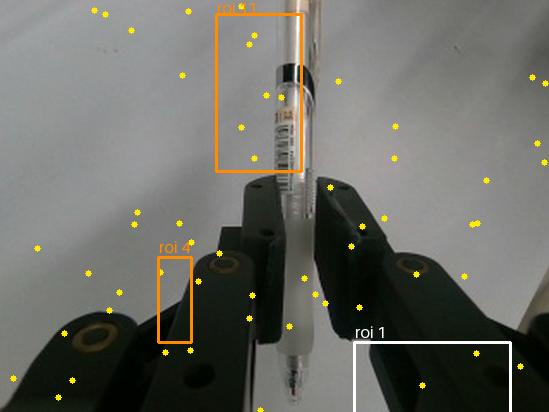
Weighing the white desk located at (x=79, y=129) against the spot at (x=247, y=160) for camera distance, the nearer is the white desk located at (x=79, y=129).
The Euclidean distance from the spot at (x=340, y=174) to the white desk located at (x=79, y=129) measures 11 cm.
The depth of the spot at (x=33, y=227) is 12 cm.
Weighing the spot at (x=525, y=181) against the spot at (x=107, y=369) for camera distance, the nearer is the spot at (x=107, y=369).
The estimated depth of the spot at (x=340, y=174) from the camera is 17 cm.
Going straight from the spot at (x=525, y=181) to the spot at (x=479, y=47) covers 8 cm.
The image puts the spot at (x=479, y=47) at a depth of 21 cm.
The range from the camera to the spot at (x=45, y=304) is 12 cm.
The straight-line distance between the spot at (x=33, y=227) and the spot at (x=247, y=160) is 8 cm.
